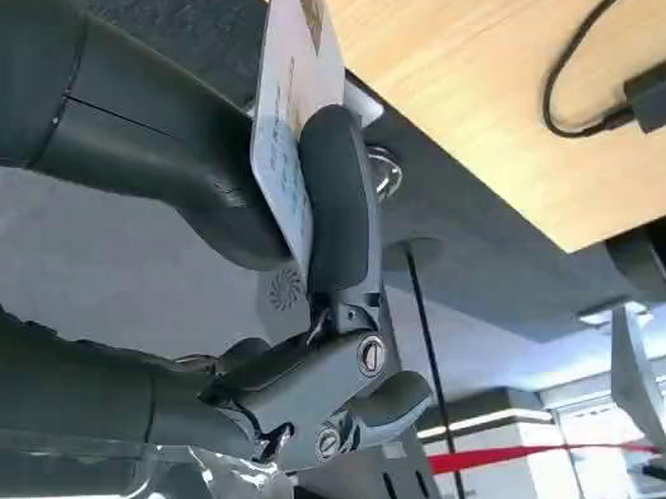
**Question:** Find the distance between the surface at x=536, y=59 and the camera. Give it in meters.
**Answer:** 0.329 m

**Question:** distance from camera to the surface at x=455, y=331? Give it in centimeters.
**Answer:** 341.6 cm

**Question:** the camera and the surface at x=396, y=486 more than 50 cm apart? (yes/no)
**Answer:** Yes

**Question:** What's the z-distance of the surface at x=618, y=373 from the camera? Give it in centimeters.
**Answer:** 325.9 cm

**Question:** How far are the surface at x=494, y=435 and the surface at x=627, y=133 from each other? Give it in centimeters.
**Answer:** 519.0 cm

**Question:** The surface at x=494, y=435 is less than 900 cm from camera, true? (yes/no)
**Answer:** Yes

